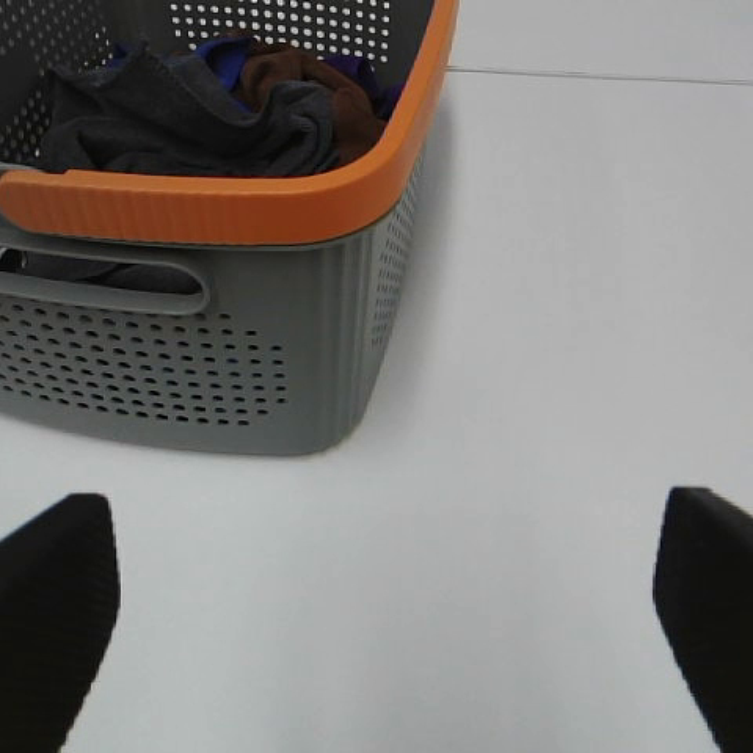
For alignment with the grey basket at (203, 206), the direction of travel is left.
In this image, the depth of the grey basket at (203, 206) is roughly 27.1 cm.
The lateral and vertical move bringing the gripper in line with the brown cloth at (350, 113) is 1.7 cm to the left and 3.4 cm up.
